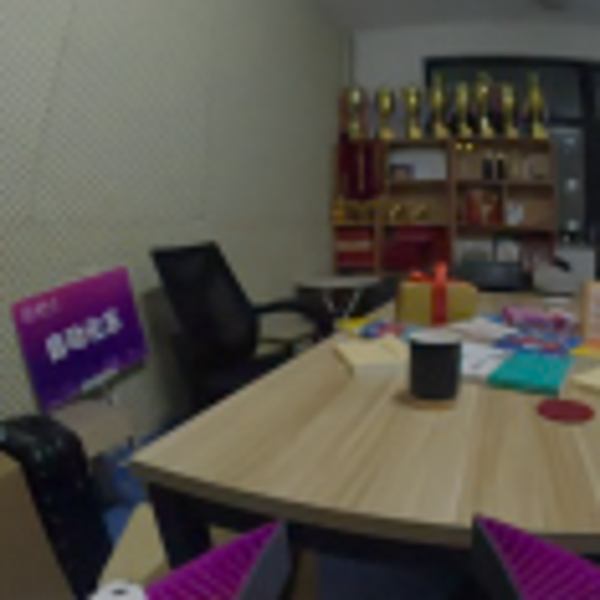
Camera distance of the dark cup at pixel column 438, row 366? 0.63 m.
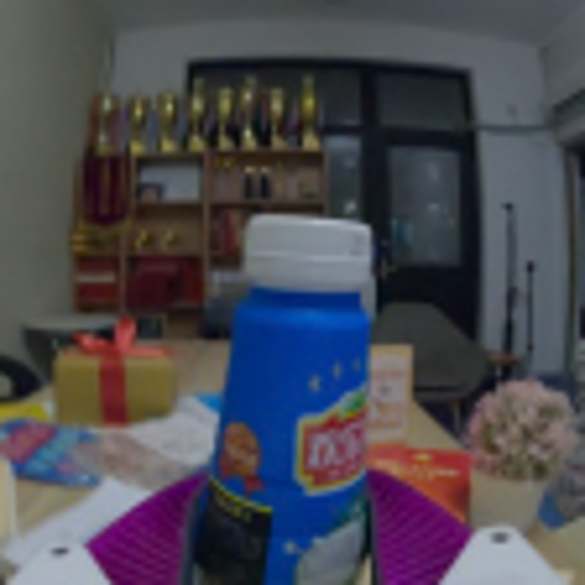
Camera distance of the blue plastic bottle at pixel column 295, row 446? 0.10 m.
